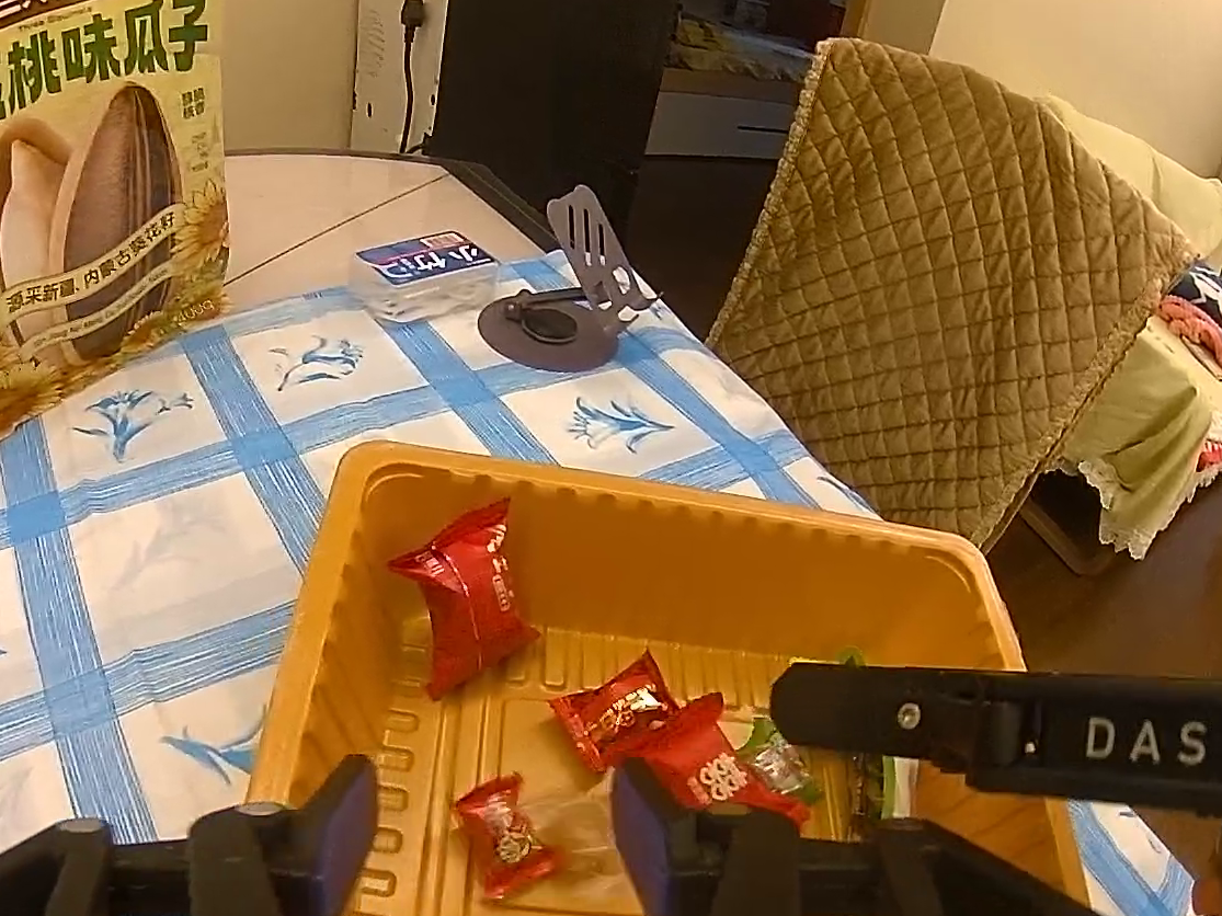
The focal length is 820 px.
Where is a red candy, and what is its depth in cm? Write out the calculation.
Position in the image: (461, 570)
Edges: (446, 527), (489, 667)
Size in the image = √((489 - 446)² + (667 - 527)²) = 146 px
Actual size ≈ 5.5 cm
Distance = focal length · actual size / size in the image = 820 · 5.5 / 146 = 30.9 cm
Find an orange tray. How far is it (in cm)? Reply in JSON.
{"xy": [729, 585], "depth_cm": 32.9}
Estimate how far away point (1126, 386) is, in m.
1.328
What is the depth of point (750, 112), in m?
2.932
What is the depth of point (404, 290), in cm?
46.7
